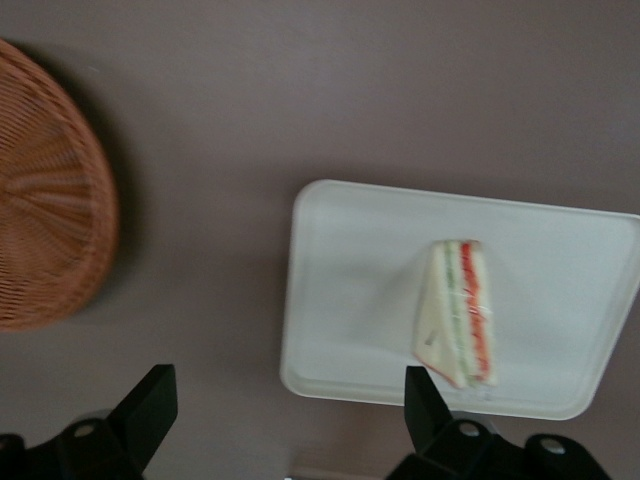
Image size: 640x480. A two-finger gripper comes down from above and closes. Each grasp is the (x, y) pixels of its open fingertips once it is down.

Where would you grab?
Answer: [[416, 366], [508, 367]]

